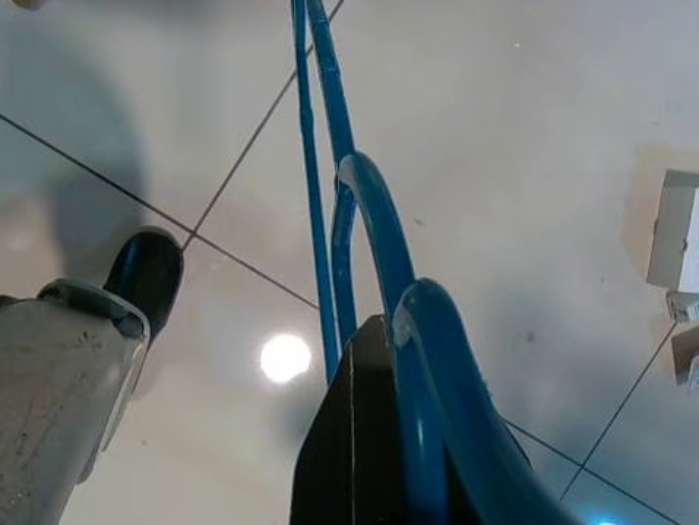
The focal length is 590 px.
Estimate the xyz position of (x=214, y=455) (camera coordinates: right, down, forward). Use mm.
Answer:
(-156, 221, 681)

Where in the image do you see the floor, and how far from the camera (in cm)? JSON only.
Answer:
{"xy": [167, 41], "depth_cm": 59.5}

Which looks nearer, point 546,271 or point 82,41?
point 82,41

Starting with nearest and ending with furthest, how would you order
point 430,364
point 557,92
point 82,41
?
point 430,364 → point 82,41 → point 557,92

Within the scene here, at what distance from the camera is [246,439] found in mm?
686

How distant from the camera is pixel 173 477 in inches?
26.59

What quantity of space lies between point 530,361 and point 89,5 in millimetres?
638

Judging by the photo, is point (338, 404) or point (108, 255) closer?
point (338, 404)

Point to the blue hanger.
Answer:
(380, 244)

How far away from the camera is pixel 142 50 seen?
593mm

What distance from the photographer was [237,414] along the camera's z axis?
0.680 metres

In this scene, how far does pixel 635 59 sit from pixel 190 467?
2.335 ft

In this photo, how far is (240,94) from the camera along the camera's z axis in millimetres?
620

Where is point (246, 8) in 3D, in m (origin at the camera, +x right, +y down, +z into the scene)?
(-0.107, -0.263, 0.604)

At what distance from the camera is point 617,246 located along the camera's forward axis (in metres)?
0.745

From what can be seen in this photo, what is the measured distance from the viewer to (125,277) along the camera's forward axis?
585 millimetres

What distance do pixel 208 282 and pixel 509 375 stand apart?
38.7cm

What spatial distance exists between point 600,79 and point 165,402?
630 millimetres

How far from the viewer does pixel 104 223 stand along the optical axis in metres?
0.619
